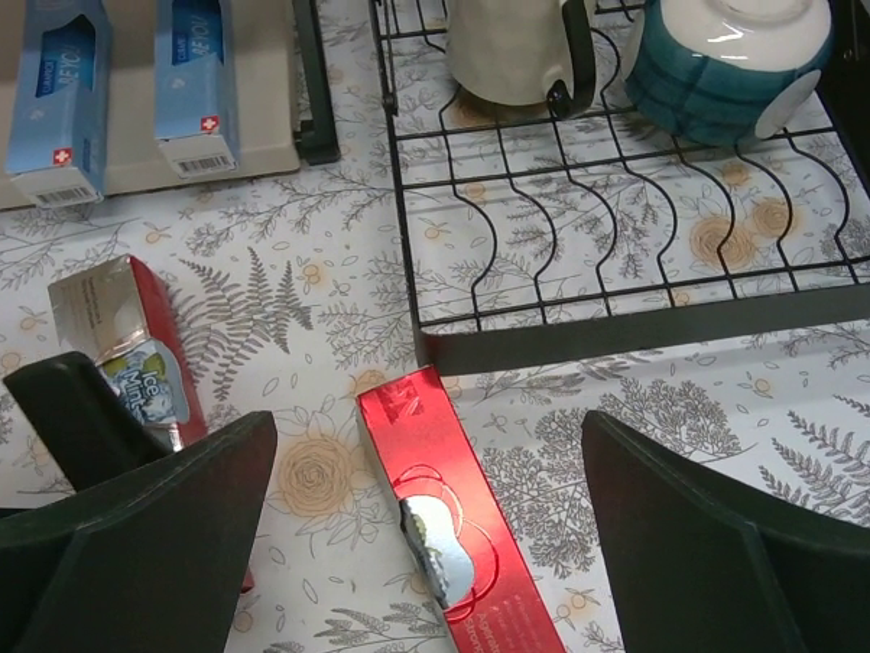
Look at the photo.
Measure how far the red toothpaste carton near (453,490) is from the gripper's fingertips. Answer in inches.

Approximately 4.3 in.

